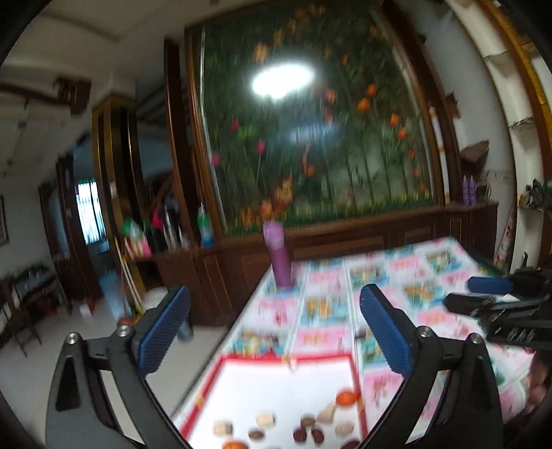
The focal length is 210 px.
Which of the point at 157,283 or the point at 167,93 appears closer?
the point at 167,93

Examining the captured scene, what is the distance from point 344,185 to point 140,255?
5.960 ft

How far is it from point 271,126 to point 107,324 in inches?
106.79

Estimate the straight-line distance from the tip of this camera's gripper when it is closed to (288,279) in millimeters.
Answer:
576

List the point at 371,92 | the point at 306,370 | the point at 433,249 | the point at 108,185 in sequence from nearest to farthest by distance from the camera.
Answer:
the point at 306,370
the point at 433,249
the point at 371,92
the point at 108,185

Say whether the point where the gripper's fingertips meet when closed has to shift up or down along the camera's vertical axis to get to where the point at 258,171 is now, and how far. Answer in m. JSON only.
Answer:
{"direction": "up", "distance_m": 0.445}

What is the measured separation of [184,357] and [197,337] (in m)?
0.26

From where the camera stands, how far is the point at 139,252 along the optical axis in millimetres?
1664

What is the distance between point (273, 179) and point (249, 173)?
0.18m

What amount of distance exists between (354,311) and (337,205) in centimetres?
110.5

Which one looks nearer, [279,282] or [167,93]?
[279,282]

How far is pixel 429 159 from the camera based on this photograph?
1257 millimetres

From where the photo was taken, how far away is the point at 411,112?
3.961 ft

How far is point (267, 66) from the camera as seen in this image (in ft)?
4.21

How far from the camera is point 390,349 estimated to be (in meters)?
0.07

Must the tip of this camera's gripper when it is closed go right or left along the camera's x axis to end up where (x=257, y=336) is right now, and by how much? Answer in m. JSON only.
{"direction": "left", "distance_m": 0.040}

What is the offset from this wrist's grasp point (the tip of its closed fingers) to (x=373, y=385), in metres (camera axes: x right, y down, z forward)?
(0.170, 0.234, 0.128)

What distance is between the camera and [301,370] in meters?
0.33

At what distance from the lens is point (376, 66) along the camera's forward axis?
1154mm

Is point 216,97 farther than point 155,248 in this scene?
No

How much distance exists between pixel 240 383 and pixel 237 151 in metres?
1.48

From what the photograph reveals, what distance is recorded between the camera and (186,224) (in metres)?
1.65

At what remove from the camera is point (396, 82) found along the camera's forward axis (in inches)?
45.75

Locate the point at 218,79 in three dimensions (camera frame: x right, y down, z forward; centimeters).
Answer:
(-44.1, -119.1, 136.9)

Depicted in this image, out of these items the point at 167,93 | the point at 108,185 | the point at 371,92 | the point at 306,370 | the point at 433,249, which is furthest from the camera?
the point at 108,185

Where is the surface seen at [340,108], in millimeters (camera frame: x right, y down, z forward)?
(481, -854, 1298)

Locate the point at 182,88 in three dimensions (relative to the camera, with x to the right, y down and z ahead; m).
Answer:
(-0.862, -1.316, 1.563)
